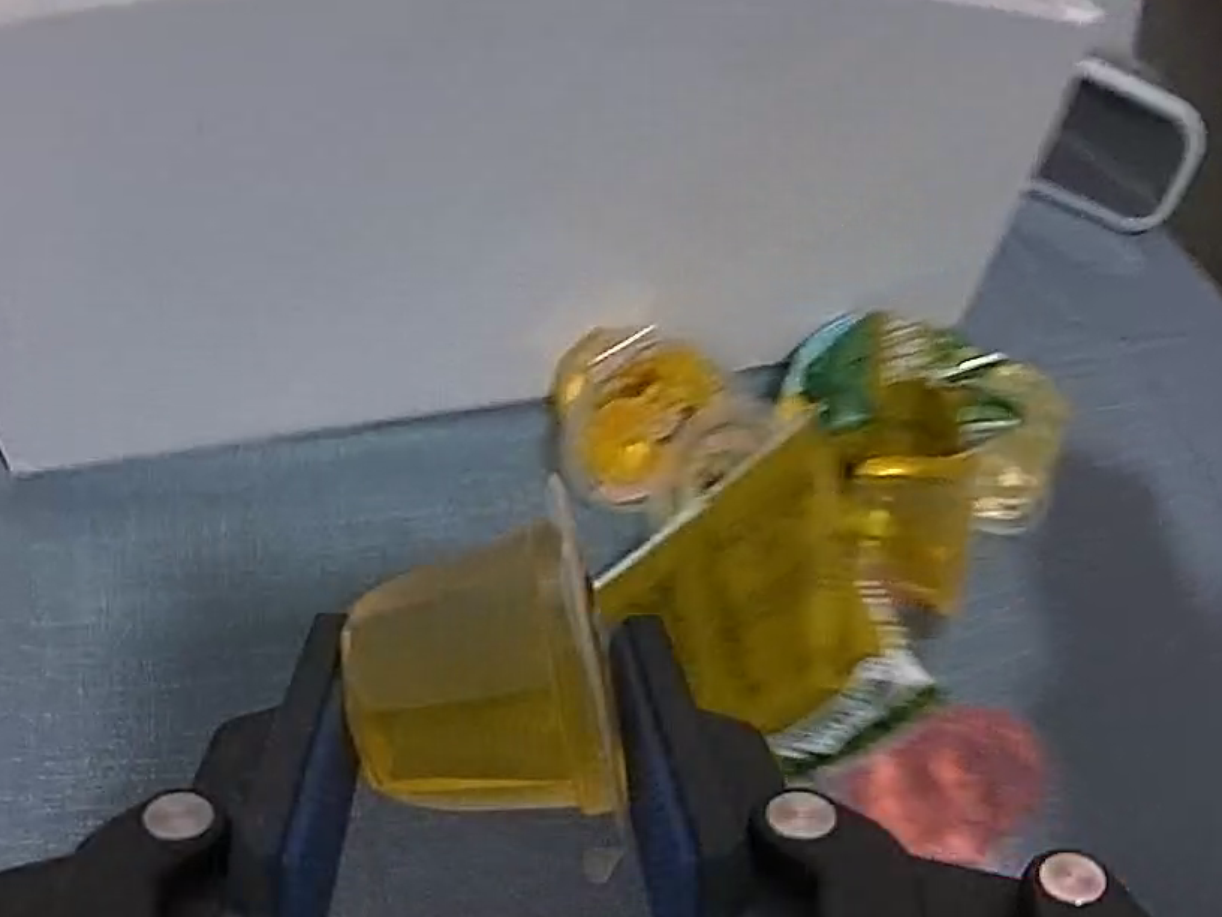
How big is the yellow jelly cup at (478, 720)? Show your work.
True size ≈ 3.1 cm
Opposite edges: (451, 556), (493, 812)
Apparent size = √((493 - 451)² + (812 - 556)²) = 259 px
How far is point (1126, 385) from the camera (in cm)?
27.4
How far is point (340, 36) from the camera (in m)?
0.15
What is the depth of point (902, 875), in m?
0.07
